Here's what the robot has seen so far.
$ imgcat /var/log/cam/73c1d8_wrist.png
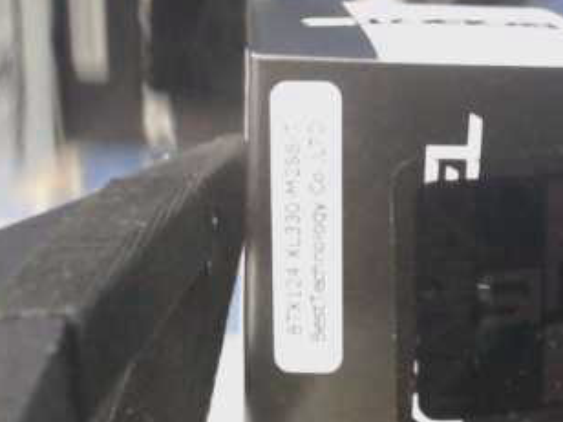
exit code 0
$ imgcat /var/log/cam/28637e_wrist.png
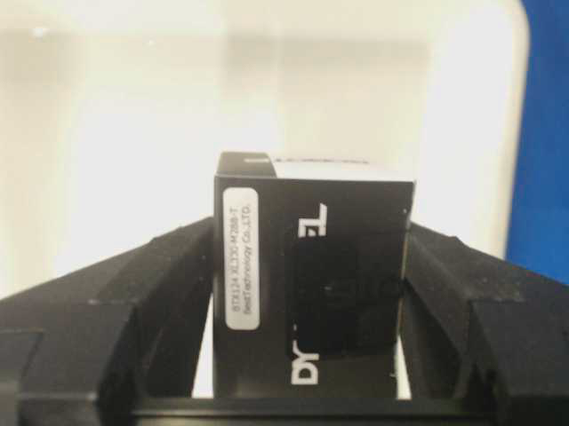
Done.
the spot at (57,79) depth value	23.2 cm
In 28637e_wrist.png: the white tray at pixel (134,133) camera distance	24.0 cm
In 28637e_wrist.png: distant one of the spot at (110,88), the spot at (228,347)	The spot at (110,88)
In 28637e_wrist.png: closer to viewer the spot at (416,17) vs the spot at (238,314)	The spot at (238,314)
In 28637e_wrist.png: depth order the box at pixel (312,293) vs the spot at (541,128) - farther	The spot at (541,128)
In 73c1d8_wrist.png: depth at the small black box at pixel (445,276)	13.7 cm
